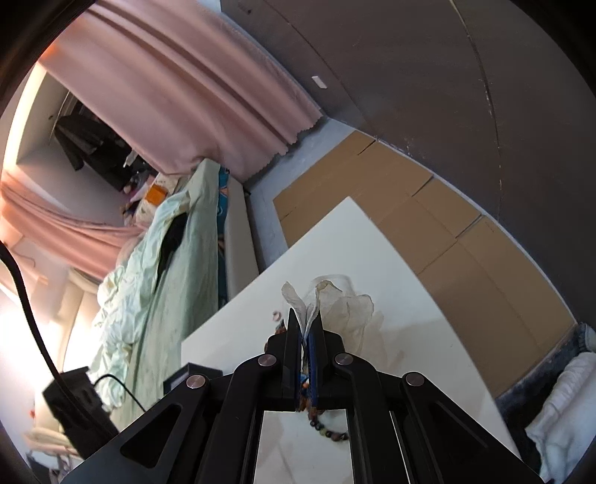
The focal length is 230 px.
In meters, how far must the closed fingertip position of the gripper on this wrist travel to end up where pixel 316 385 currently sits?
0.062

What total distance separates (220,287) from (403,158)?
0.898m

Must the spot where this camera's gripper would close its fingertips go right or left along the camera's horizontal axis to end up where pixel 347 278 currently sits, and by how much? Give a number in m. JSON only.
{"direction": "right", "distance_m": 0.049}

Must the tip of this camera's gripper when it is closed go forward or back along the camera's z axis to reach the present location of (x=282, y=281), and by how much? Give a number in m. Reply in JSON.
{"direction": "forward", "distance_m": 0.183}

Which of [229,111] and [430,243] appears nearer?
[430,243]

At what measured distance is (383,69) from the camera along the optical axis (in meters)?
0.468

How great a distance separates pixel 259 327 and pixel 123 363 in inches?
36.43

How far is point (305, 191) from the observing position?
48.16 inches

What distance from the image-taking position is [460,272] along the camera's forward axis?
535 millimetres

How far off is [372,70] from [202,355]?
2.883 feet

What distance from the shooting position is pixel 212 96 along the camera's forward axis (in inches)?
44.64

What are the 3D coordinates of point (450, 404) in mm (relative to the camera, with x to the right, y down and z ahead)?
(46, 46, 49)

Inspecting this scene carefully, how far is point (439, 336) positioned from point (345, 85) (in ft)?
3.376

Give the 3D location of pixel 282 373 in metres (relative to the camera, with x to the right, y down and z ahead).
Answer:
(-0.007, 0.042, 0.075)

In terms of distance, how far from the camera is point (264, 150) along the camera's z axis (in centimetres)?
153.6

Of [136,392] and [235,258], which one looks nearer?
[136,392]

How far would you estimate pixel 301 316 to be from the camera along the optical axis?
106 millimetres

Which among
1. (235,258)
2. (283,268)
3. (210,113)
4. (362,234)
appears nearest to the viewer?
(362,234)

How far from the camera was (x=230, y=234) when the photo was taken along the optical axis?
3.188 ft

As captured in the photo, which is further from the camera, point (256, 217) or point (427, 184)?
point (256, 217)

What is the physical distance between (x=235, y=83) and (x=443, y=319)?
1579 mm

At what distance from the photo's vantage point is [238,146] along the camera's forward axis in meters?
1.435

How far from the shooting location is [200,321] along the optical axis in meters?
0.530

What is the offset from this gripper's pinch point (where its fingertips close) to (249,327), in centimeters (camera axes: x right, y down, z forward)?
(-7.6, 6.5, 18.6)

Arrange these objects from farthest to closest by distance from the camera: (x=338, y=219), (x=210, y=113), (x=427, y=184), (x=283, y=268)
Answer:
(x=210, y=113) > (x=427, y=184) > (x=283, y=268) > (x=338, y=219)

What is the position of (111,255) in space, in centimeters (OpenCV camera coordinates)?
(-184.5, -0.6, 166.3)

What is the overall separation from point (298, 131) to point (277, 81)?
418mm
